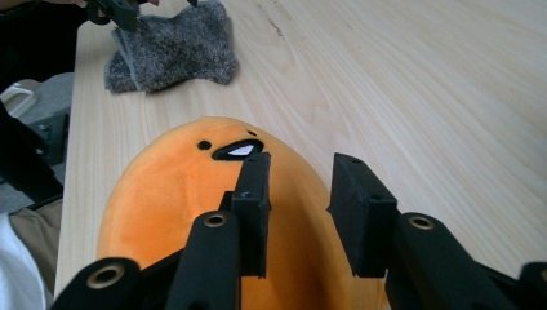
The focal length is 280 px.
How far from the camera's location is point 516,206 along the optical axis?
0.656ft

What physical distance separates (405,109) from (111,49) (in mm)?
378

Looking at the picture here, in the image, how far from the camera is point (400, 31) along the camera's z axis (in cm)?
33.0

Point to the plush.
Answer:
(167,194)

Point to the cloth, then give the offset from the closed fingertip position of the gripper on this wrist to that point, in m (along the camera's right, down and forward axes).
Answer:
[172, 44], offset (-0.116, -0.123, 0.182)

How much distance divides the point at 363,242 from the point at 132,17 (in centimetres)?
25.0

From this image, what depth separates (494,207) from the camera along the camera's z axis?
0.201m

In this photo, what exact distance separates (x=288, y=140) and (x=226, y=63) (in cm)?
11.3

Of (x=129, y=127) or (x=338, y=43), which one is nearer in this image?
(x=129, y=127)

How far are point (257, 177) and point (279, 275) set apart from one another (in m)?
0.040

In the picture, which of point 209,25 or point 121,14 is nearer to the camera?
point 121,14

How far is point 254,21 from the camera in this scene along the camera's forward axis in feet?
1.242

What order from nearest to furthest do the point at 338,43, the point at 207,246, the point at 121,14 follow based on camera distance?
the point at 207,246, the point at 121,14, the point at 338,43

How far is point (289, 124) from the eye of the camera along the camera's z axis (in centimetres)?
26.8

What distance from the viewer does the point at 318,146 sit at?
250mm

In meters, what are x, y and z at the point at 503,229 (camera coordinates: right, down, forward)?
(0.159, 0.051, 0.192)

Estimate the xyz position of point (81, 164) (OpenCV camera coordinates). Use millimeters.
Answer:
(-186, 9, 271)

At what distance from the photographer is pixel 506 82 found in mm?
266

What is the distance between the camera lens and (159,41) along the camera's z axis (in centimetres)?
29.2
